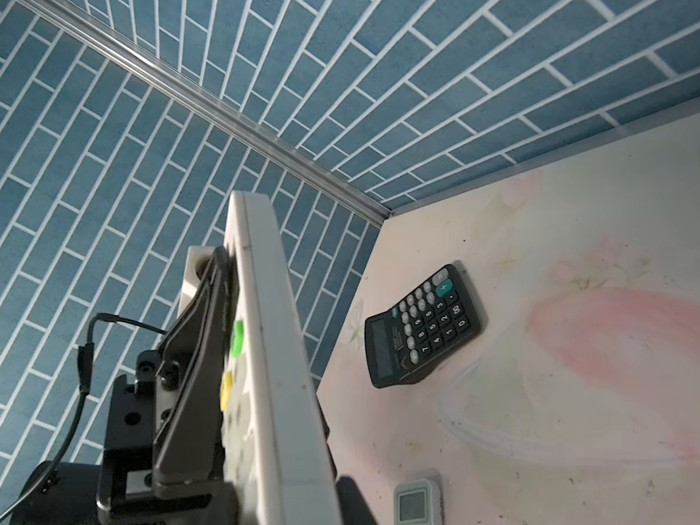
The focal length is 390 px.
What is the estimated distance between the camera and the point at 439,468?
410 mm

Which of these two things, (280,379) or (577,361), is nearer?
(280,379)

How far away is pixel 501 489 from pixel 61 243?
68.5 cm

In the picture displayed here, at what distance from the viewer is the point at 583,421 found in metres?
0.33

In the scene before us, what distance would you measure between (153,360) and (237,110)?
2.054 ft

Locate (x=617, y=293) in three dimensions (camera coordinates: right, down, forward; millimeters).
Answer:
(211, 24, 359)

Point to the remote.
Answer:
(276, 362)

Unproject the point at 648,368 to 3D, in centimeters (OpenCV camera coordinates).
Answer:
(20.6, 7.1, 31.4)

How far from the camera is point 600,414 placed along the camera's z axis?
0.32 meters

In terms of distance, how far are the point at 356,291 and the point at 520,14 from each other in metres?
0.47

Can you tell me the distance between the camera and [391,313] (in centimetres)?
56.5

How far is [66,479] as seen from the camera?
188mm

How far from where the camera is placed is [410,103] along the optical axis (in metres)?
0.54

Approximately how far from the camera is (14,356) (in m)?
0.54

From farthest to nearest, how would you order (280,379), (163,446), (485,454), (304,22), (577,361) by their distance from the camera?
1. (304,22)
2. (485,454)
3. (577,361)
4. (163,446)
5. (280,379)

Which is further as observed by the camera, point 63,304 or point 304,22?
point 63,304

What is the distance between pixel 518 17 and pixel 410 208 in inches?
15.15

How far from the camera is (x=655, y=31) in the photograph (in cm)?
37.3

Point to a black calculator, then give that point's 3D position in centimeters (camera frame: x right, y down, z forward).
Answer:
(425, 324), at (8.8, 7.3, 50.6)
